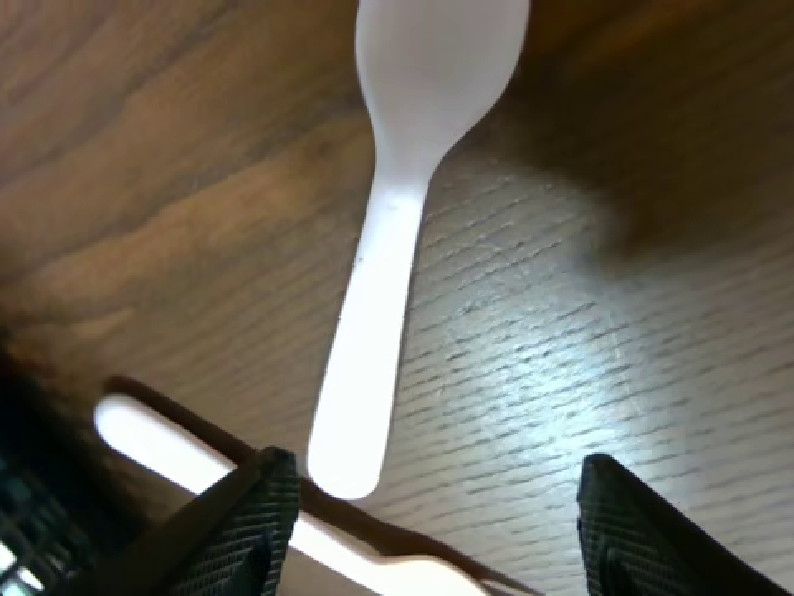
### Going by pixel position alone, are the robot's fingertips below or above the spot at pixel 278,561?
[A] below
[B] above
B

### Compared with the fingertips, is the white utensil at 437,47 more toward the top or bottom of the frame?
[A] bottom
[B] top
B

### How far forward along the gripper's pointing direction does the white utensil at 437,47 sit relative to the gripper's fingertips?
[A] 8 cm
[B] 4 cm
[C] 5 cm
C

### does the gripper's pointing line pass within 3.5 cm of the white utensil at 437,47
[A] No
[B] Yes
A

